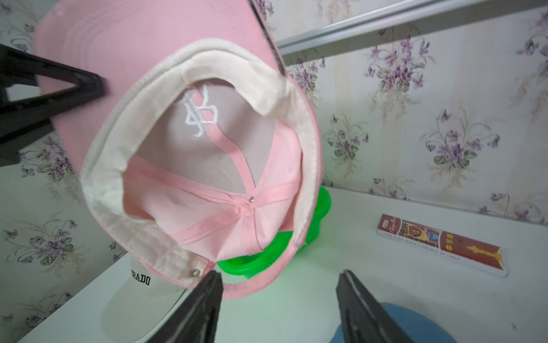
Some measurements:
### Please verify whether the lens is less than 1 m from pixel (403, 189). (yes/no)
yes

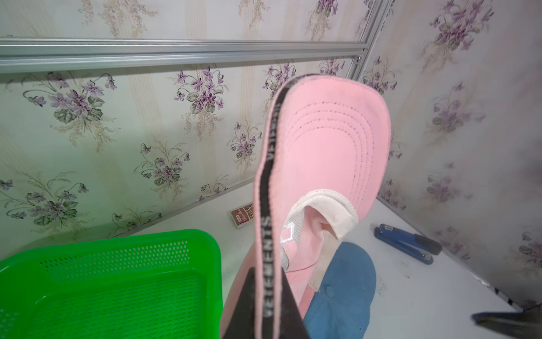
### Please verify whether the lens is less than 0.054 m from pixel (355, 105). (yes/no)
no

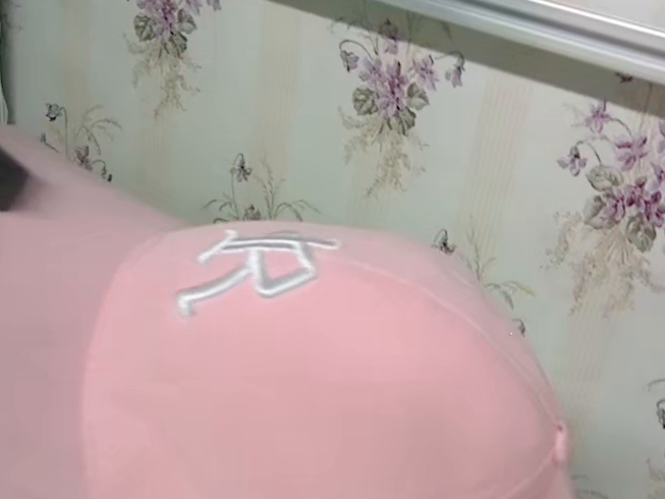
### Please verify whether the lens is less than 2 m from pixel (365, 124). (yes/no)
yes

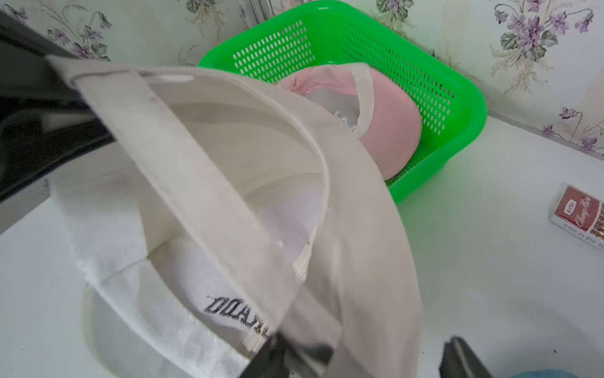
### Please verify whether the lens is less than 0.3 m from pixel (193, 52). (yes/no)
no

